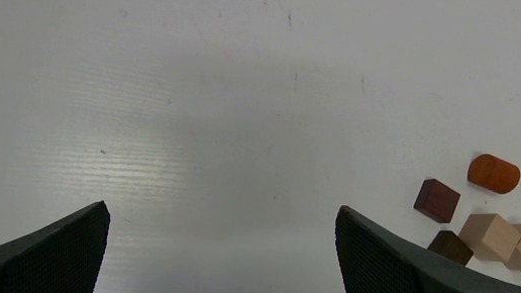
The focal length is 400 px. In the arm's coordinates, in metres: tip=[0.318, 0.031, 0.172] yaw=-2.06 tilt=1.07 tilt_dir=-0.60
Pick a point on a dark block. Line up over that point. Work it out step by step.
Dark block: at (436, 201)
Where the gripper would land: (187, 224)
Gap right in the picture ≈ 0.212 m
Gap up in the picture ≈ 0.021 m
Picture right, in the arm's axes = (cos(yaw), sin(yaw)) = (cos(-2.06), sin(-2.06)) = (-0.470, -0.883)
Picture up, in the arm's axes = (-sin(yaw), cos(yaw)) = (0.883, -0.470)
Move = gap right * picture right + gap up * picture up = 0.212 * (-0.470, -0.883) + 0.021 * (0.883, -0.470) = (-0.081, -0.197) m
Goal = tip + move = (0.318, 0.031) + (-0.081, -0.197) = (0.237, -0.166) m
Distance to move = sqrt((-0.081)^2 + (-0.197)^2) = 0.213 m
Lined up before moving (within 0.02 m)? 0.213 >= 0.02, so no
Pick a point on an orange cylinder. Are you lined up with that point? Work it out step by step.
Orange cylinder: at (491, 172)
Where the gripper would land: (187, 224)
Gap right in the picture ≈ 0.260 m
Gap up in the picture ≈ 0.046 m
Picture right, in the arm's axes = (cos(yaw), sin(yaw)) = (cos(-2.06), sin(-2.06)) = (-0.470, -0.883)
Picture up, in the arm's axes = (-sin(yaw), cos(yaw)) = (0.883, -0.470)
Move = gap right * picture right + gap up * picture up = 0.260 * (-0.470, -0.883) + 0.046 * (0.883, -0.470) = (-0.082, -0.251) m
Goal = tip + move = (0.318, 0.031) + (-0.082, -0.251) = (0.236, -0.220) m
Distance to move = sqrt((-0.082)^2 + (-0.251)^2) = 0.264 m
Lined up (within 0.02 m)? 0.264 >= 0.02, so no
